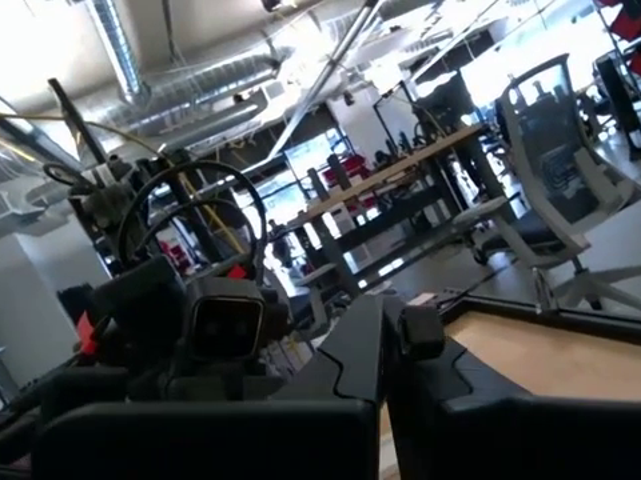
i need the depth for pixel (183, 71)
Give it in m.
approximately 3.952 meters

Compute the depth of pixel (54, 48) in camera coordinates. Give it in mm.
approximately 3114 millimeters

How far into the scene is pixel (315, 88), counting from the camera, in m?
approximately 4.707 meters

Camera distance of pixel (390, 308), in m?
approximately 0.095 meters

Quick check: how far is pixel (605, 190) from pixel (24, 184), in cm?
approximately 466.1 centimeters

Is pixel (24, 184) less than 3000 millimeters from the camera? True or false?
false

